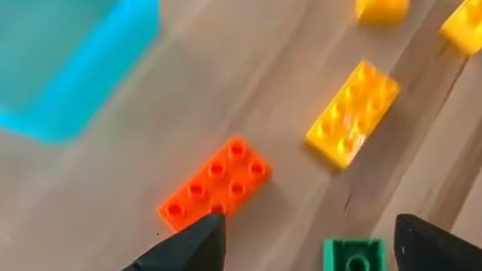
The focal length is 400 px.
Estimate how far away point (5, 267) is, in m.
0.222
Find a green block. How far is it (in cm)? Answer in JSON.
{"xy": [354, 257], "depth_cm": 22.7}
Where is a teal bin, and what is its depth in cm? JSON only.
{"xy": [20, 15], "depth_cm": 25.9}
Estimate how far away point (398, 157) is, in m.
0.271
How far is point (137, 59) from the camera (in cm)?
26.2
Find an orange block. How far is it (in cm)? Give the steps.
Position in the image: (232, 177)
Edge pixels: (174, 230), (256, 153)
Size in pixels = sqrt((256 - 174)**2 + (230 - 153)**2) = 112 px
Physical size ~ 6.4 cm
Depth = focal length * physical size / size in pixels = 400 * 6.4 / 112 = 22.9 cm
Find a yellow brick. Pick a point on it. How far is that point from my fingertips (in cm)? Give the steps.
Where the fingertips would meet: pixel (318, 234), depth ~ 11.0 cm
Yellow brick: pixel (345, 123), depth ~ 24.9 cm
Forward = object depth - fingertip depth = 24.9 - 11.0 = 13.9 cm
Right of the fingertips ~ 3.0 cm
Down from the fingertips ~ -4.4 cm
Total distance = sqrt(forward**2 + right**2 + down**2) = sqrt(13.9**2 + 3.0**2 + (-4.4)**2) = 14.9 cm
